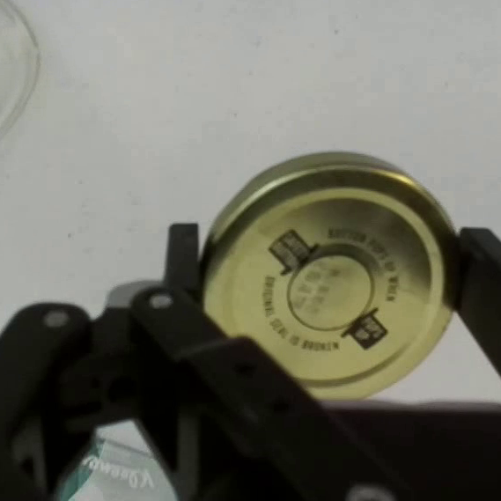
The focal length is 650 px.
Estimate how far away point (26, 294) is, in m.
0.324
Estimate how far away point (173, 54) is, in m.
0.291
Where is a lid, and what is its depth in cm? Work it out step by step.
Location: (331, 251)
Endpoints: (235, 196), (438, 339)
Size in the image = √((438 - 235)² + (339 - 196)²) = 248 px
True size ≈ 6.2 cm
Distance = focal length · true size / size in the image = 650 · 6.2 / 248 = 16.2 cm
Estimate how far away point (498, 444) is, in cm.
8.9
